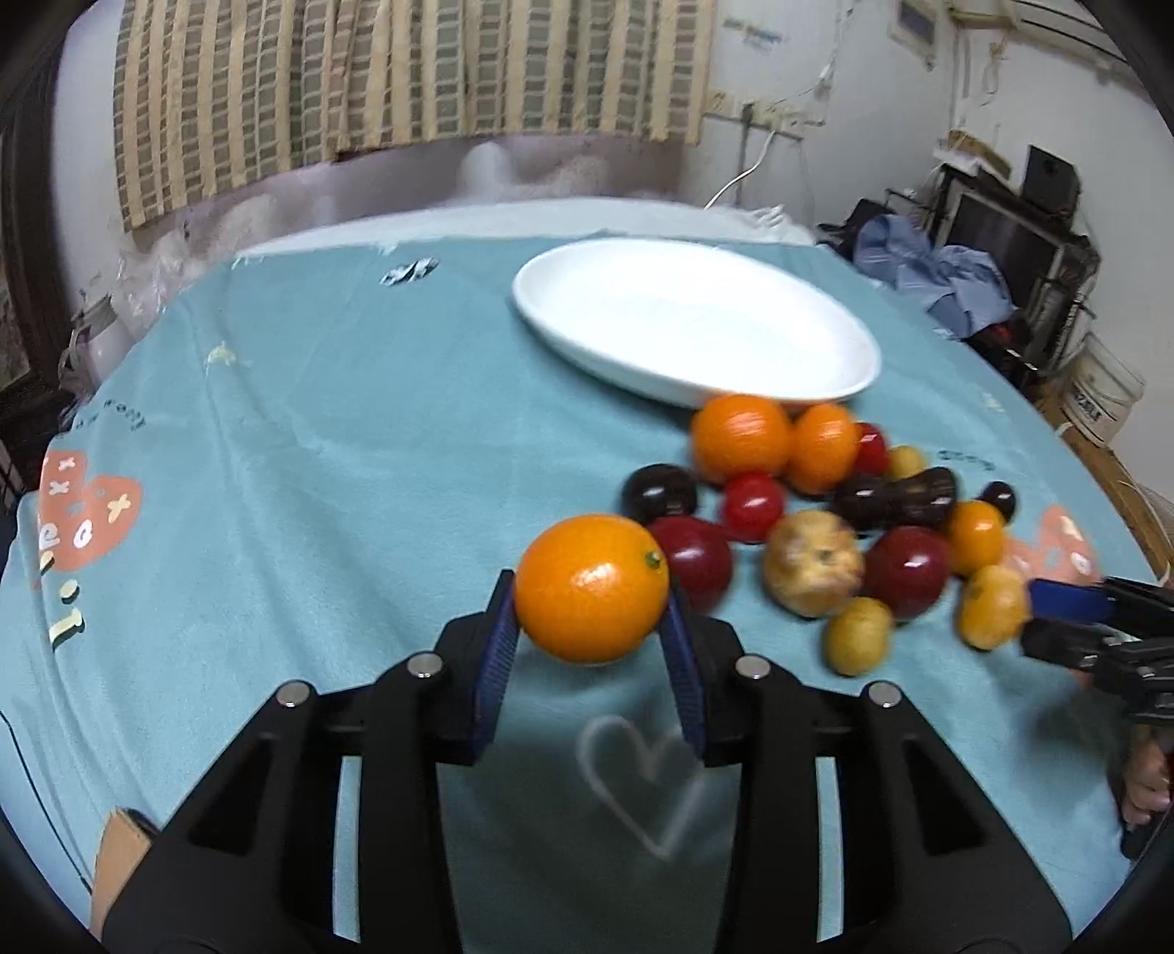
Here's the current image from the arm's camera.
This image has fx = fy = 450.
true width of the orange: 0.04 meters
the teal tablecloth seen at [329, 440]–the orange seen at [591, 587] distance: 0.18 meters
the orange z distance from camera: 0.10 meters
